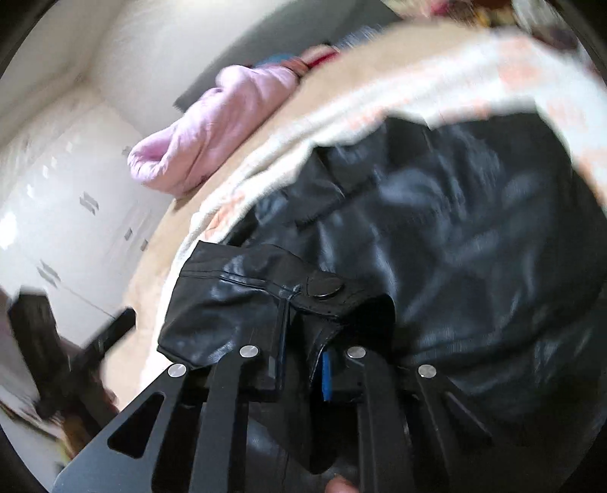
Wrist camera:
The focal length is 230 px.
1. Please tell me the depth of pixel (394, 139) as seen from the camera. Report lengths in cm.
23.1cm.
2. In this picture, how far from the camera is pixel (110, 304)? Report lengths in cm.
150.6cm.
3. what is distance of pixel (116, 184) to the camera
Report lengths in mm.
I'd say 1776mm.
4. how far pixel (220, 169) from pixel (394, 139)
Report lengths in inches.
approx 32.3in
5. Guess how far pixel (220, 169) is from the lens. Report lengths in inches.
It's about 35.1in away.
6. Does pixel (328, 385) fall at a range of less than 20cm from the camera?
Yes.
